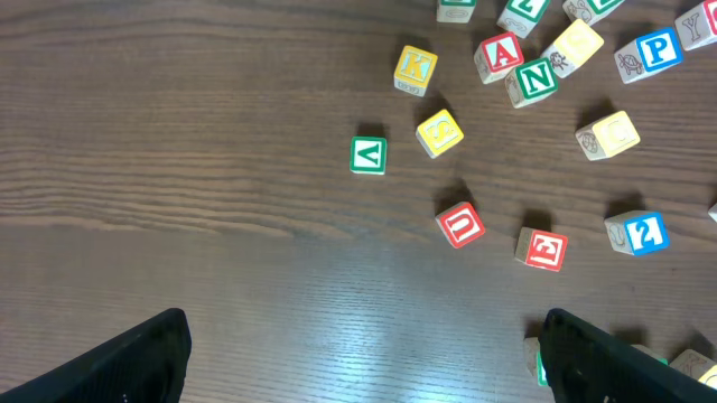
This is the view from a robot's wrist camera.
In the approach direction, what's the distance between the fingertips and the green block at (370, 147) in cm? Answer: approx. 23.5 centimetres
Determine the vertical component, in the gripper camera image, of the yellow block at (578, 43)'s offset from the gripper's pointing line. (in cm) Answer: up: 5.9 centimetres
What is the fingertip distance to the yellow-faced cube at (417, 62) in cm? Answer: approx. 27.1 centimetres
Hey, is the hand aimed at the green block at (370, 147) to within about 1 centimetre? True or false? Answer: false
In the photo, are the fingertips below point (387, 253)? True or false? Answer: true
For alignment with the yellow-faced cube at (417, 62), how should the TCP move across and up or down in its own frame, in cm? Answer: right: 4.8 centimetres and up: 4.3 centimetres
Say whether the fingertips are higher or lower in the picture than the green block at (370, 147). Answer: lower
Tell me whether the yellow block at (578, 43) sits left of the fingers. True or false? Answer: false
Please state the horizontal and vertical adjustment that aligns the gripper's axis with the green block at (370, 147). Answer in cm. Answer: right: 0.8 centimetres and down: 2.5 centimetres
